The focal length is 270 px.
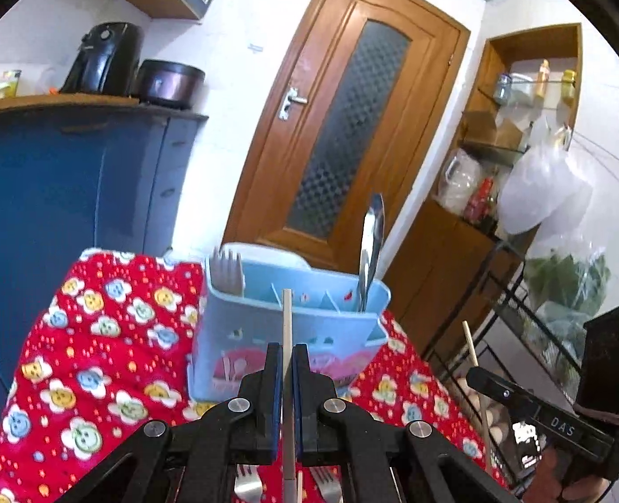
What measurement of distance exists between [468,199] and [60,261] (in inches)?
59.29

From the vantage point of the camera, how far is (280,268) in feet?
0.83

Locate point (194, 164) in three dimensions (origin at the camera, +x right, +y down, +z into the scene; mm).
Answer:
(-590, -471, 1303)

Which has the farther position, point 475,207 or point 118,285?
point 475,207

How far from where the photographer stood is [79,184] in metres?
0.46

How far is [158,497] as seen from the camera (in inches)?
1.52

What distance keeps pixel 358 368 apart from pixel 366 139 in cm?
129.4

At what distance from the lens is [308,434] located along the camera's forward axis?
0.07 m

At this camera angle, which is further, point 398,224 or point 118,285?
point 398,224

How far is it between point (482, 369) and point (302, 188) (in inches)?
52.27

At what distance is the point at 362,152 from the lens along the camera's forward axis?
4.454 ft

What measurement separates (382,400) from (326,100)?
1324 mm

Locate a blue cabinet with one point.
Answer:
(52,189)

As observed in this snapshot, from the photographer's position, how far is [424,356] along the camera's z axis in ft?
1.86

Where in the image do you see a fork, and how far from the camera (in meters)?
(227,270), 0.222 meters

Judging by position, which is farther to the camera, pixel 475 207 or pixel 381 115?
pixel 381 115

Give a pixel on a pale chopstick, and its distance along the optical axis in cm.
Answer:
(287, 313), 13.7 cm

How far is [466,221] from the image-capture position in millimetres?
1029

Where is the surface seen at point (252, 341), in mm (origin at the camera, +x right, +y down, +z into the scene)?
(-43, 68, 199)

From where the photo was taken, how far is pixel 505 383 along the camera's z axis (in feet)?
0.49

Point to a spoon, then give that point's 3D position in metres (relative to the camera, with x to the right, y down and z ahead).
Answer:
(369,251), at (0.065, -0.001, 0.291)

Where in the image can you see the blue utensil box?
(241, 344)

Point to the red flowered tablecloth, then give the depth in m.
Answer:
[87,375], 0.182 m
